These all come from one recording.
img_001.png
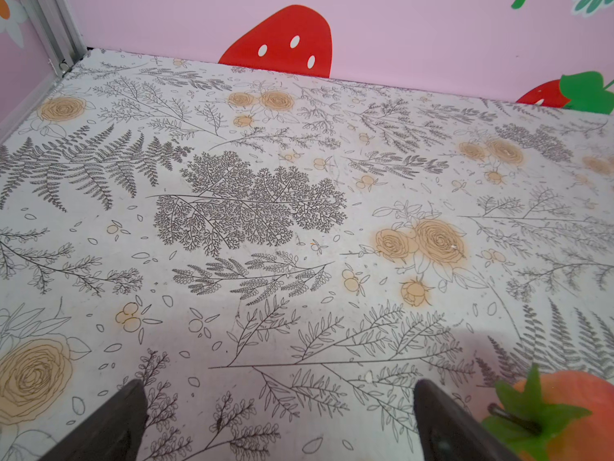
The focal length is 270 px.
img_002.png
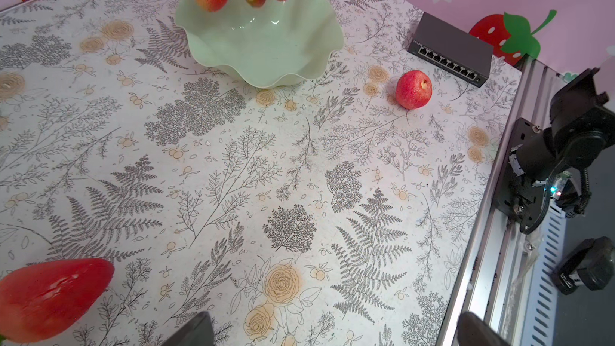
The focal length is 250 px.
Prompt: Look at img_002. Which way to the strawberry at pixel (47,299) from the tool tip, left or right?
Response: left

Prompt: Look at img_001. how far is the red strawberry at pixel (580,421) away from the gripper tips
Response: 13 cm

